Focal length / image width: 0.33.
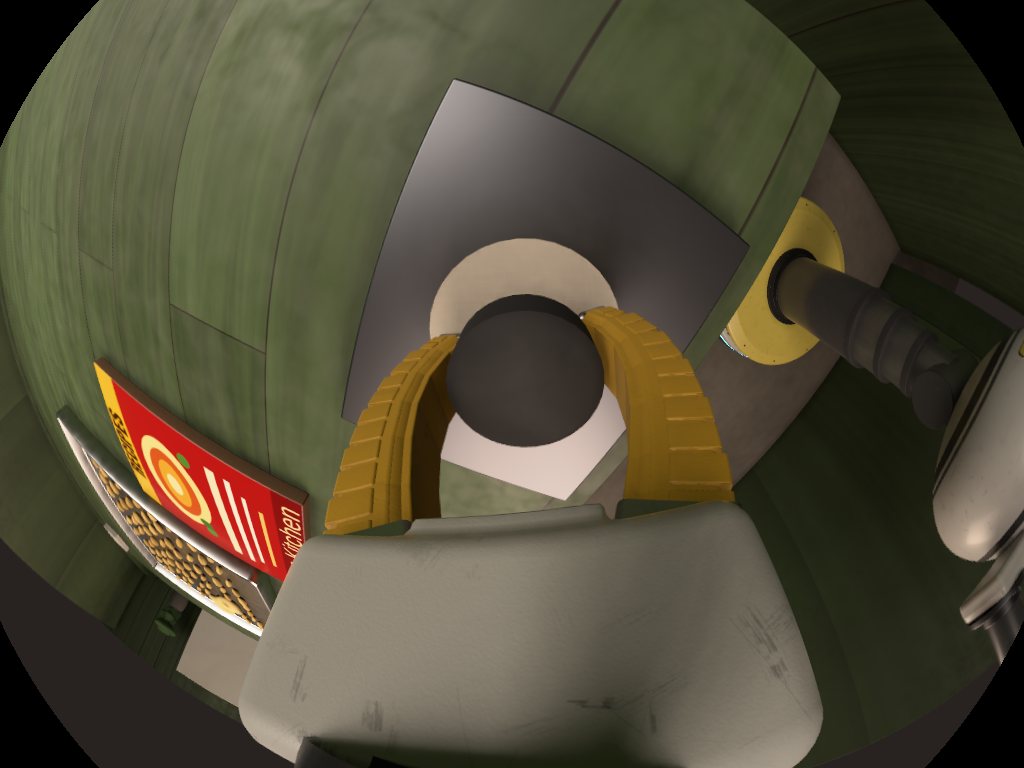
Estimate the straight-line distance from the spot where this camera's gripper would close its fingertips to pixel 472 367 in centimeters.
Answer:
4.7

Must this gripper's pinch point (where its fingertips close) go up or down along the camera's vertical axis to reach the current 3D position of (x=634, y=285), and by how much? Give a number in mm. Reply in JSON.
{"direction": "up", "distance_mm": 34}

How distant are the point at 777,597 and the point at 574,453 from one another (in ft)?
0.65

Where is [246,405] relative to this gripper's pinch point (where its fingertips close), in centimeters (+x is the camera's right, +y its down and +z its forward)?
(-24.4, 3.7, 7.2)

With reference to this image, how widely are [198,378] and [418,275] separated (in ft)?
0.86

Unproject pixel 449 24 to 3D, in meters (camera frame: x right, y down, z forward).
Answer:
(-0.033, -0.191, 0.106)

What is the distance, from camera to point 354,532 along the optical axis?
0.06 metres

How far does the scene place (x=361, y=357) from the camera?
192 mm

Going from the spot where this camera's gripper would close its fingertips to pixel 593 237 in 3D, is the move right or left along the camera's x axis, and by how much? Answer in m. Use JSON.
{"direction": "right", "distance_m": 0.033}

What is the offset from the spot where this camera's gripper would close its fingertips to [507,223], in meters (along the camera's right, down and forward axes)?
(-0.009, -0.060, -0.016)

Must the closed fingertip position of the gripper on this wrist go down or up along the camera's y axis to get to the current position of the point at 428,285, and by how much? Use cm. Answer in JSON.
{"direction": "up", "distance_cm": 3.4}

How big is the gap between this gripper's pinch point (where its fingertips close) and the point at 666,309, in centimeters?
8.1

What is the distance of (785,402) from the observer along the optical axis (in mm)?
1088

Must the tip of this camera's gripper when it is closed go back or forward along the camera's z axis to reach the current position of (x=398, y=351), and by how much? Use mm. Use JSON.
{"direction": "forward", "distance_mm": 22}

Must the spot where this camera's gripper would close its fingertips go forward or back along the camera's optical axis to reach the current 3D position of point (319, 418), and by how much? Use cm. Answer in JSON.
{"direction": "forward", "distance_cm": 7.4}

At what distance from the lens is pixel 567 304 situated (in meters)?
0.17

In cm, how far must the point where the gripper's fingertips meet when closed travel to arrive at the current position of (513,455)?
9.0

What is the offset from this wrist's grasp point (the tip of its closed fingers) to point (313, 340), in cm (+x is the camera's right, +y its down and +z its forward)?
(-14.4, -1.2, 3.9)

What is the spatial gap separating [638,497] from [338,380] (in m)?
0.22

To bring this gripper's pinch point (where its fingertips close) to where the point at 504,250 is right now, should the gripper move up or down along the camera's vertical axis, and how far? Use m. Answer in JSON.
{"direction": "up", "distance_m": 0.047}
